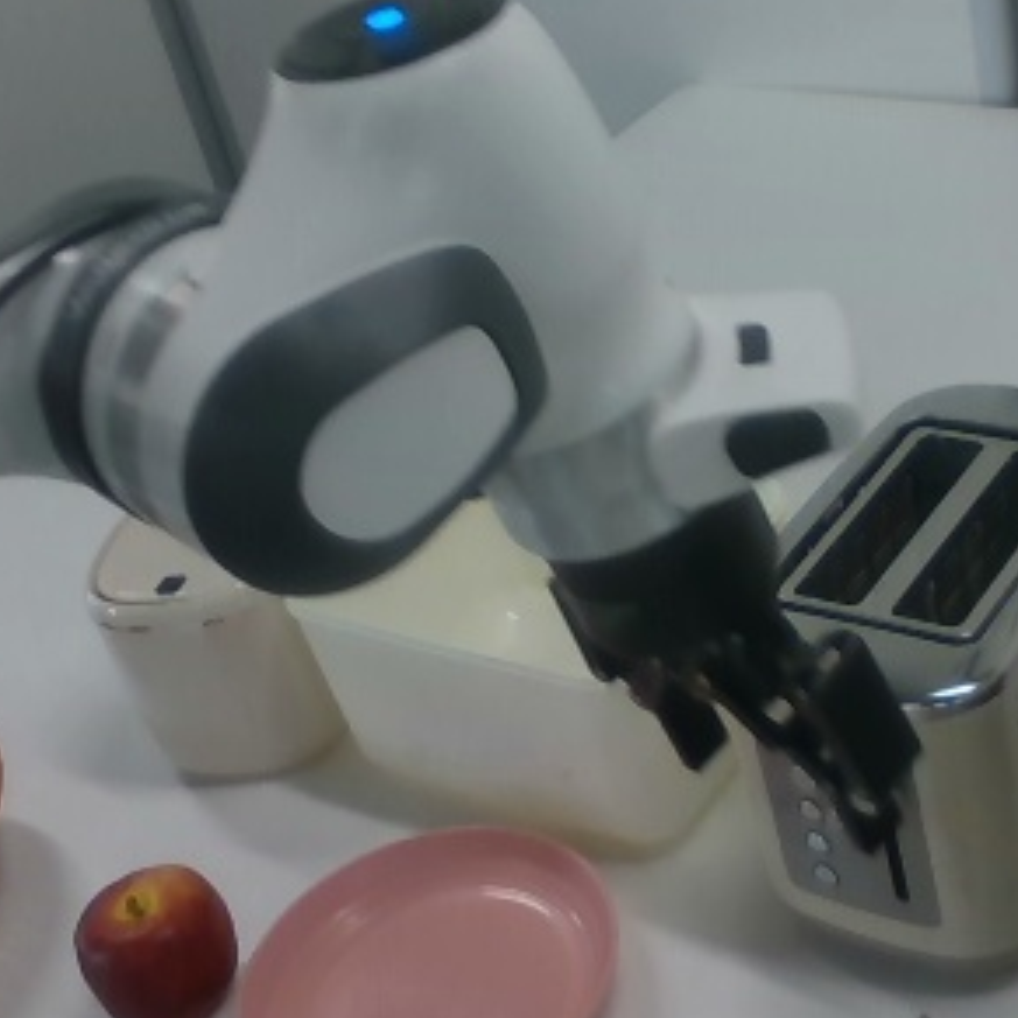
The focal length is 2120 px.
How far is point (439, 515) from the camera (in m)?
0.604
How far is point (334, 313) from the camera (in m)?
0.573
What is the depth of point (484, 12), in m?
0.593
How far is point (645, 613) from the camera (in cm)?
69.9
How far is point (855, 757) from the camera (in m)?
0.712
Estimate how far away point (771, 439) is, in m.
0.660
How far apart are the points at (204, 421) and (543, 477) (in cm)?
12.6
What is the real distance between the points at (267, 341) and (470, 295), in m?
0.058
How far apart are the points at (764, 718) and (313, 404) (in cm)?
23.9
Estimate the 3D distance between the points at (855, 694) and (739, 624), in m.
0.045
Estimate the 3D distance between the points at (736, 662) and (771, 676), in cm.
1.3
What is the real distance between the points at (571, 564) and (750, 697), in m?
0.086
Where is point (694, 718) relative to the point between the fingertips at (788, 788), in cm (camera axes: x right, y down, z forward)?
-3.5, -2.4, 2.1
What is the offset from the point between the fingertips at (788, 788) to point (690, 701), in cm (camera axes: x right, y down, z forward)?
-3.7, -3.2, 1.7
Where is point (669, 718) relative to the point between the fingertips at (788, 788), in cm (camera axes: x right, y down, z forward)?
-4.5, -2.5, 1.1
